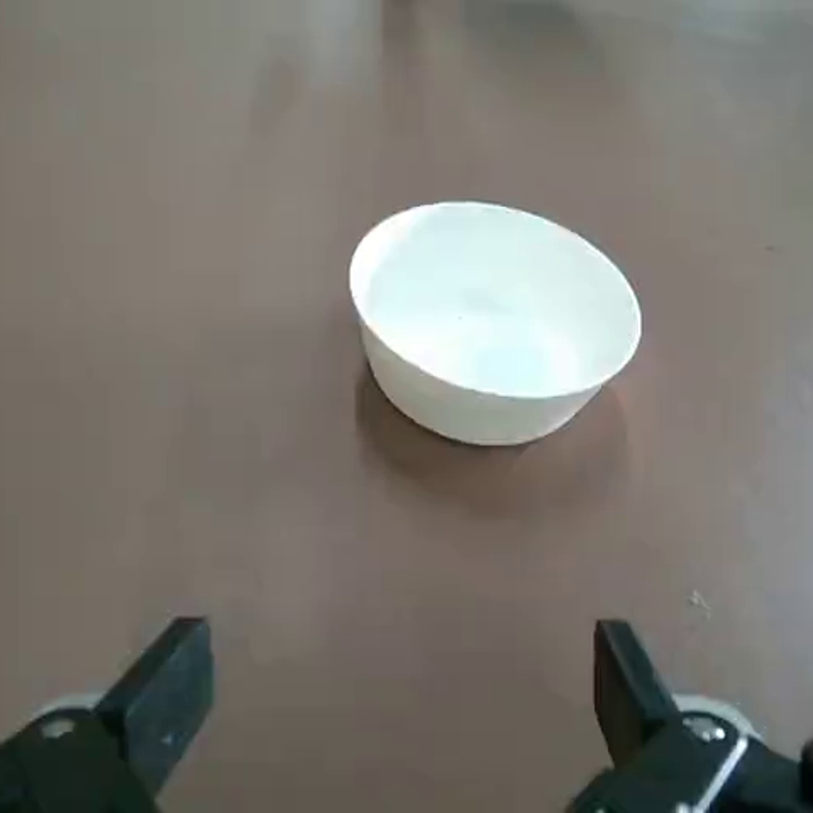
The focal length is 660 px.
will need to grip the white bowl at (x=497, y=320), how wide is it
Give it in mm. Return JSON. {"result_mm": 117}
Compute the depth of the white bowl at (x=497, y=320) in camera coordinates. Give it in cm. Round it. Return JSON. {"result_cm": 32}
